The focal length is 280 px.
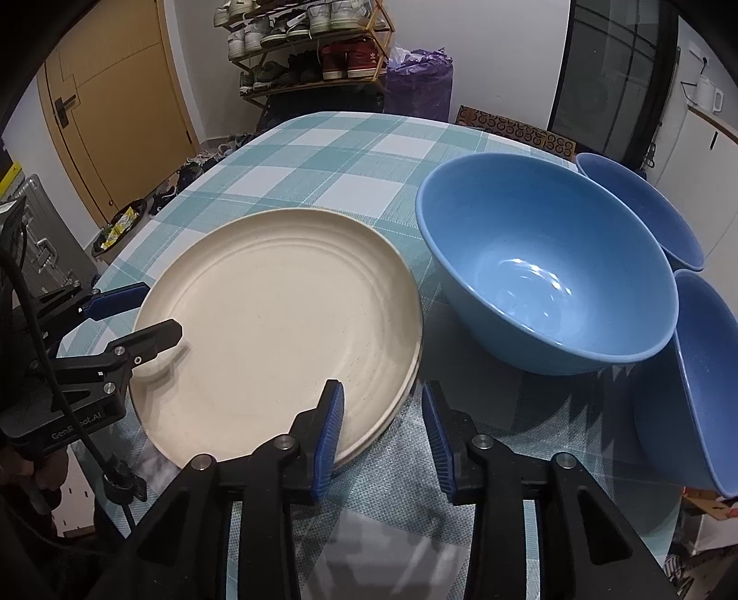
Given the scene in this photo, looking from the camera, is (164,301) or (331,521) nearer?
(331,521)

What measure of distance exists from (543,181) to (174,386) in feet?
0.972

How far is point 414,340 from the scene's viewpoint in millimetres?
145

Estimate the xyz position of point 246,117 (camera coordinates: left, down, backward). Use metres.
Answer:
(0.847, -1.255, -1.274)

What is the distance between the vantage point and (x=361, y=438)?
0.118 meters

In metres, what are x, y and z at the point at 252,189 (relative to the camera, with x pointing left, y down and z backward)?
(0.163, -0.164, -0.303)

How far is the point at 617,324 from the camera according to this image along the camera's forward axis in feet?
0.445

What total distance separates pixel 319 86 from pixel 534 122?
2.784ft

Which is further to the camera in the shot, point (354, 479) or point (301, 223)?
point (301, 223)

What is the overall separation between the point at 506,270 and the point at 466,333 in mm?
61

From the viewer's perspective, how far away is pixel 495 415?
0.514 feet

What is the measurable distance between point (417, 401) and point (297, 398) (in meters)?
0.070

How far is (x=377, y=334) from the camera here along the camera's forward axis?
0.540 ft

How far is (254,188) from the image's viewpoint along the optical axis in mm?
303

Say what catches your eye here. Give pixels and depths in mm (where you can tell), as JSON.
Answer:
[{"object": "door", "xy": [111, 106]}, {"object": "large blue bowl", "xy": [544, 263], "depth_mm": 195}]

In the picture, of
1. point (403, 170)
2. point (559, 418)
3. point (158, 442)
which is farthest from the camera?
point (403, 170)

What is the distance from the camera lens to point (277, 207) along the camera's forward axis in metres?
0.275

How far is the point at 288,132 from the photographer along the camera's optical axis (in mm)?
414
